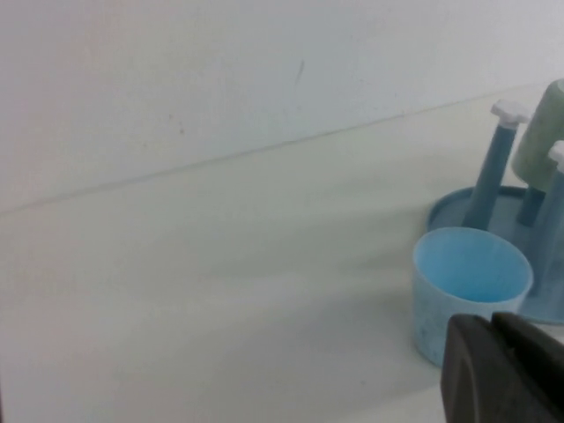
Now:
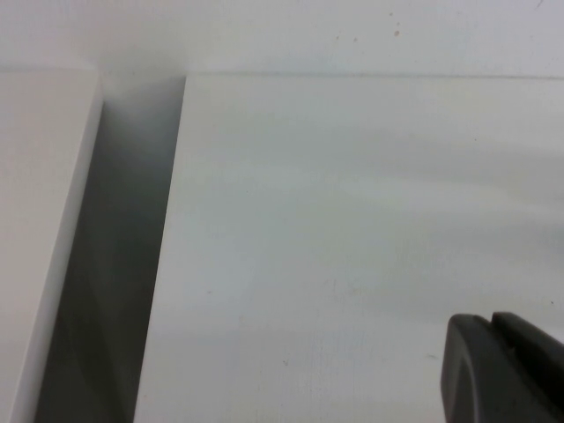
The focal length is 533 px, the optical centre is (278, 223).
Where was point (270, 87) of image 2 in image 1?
[60, 217]
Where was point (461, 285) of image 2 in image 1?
[267, 379]
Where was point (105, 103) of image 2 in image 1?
out of view
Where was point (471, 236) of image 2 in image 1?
[269, 325]
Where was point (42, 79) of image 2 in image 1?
out of view
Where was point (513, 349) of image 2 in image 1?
on the gripper
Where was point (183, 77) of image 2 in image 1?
out of view
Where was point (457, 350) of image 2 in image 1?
on the gripper
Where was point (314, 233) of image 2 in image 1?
[130, 372]
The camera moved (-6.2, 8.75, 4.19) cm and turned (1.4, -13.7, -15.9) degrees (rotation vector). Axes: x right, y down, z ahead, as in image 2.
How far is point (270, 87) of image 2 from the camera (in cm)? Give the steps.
Match in image 1: (60, 217)
Lens distortion: small
With the camera's turn undone = (60, 217) rotated by (-1.4, 13.7, 15.9) degrees = (204, 191)
Shift in y = 191 - 87 = 104 px
Pixels from centre = 191 - 223 = -32 px
Depth = (focal length * move down - pixels from centre * move ahead) / shift = (533 * 8.75 - (-32) * 4.19) / 104 = (4663.75 - (-134.08)) / 104 = 4797.83 / 104 = 46.1 cm
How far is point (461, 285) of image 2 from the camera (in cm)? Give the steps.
Match in image 1: (267, 379)
Lens distortion: small
With the camera's turn undone = (267, 379) rotated by (-1.4, 13.7, 15.9) degrees = (349, 404)
Shift in y = 404 - 285 = 119 px
Pixels from centre = 404 - 223 = 181 px
Depth = (focal length * move down - pixels from centre * move ahead) / shift = (533 * 8.75 - 181 * 4.19) / 119 = (4663.75 - 758.39) / 119 = 3905.36 / 119 = 32.8 cm
